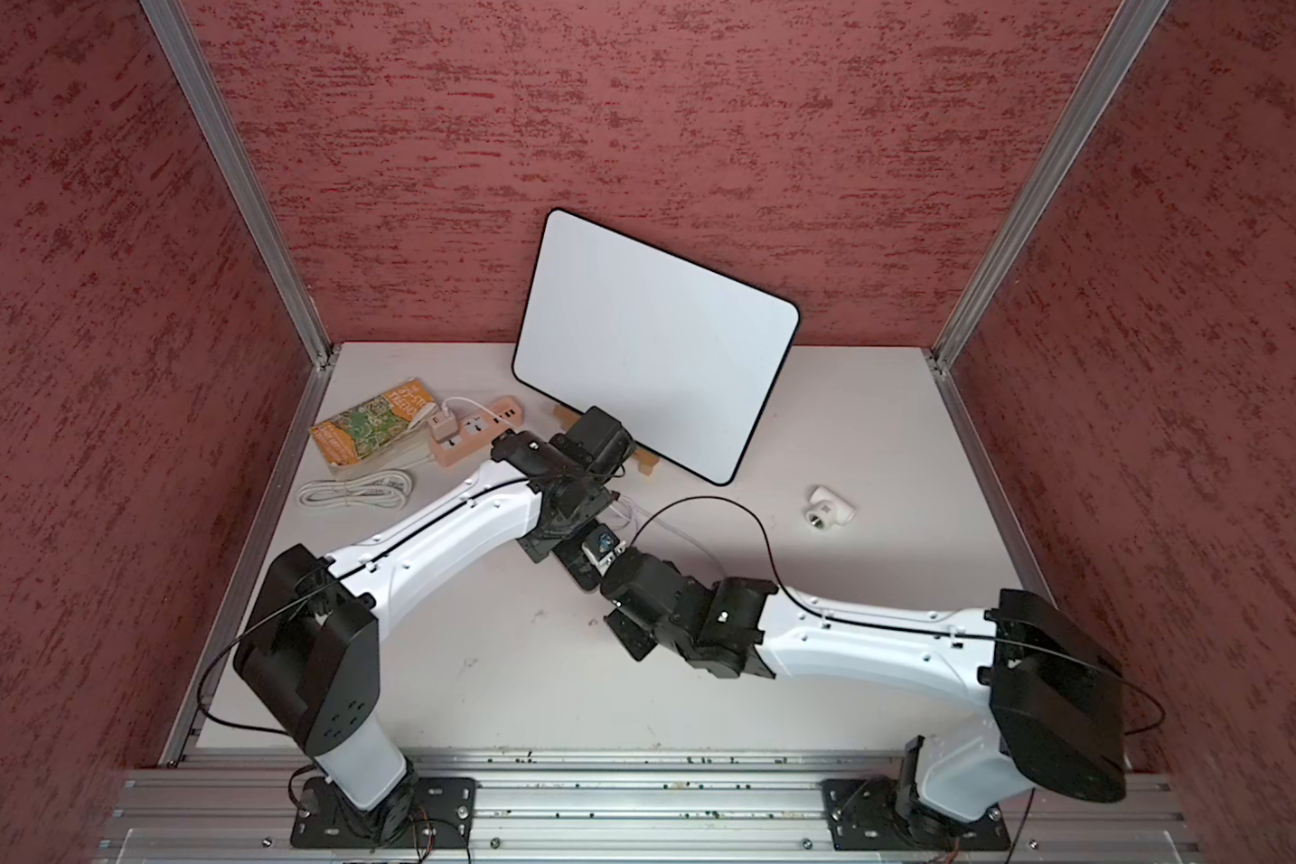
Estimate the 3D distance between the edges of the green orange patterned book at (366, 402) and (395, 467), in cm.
13.4
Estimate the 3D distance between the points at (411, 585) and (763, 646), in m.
0.292
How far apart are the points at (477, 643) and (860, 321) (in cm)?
87.3
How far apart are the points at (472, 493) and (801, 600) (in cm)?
29.3
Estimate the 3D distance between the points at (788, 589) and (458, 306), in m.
0.834
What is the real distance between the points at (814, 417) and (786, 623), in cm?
64.9
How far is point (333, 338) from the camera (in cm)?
125.7
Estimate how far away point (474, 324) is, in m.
1.227
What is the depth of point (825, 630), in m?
0.528
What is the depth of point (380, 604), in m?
0.454
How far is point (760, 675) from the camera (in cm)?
57.5
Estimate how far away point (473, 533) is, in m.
0.528
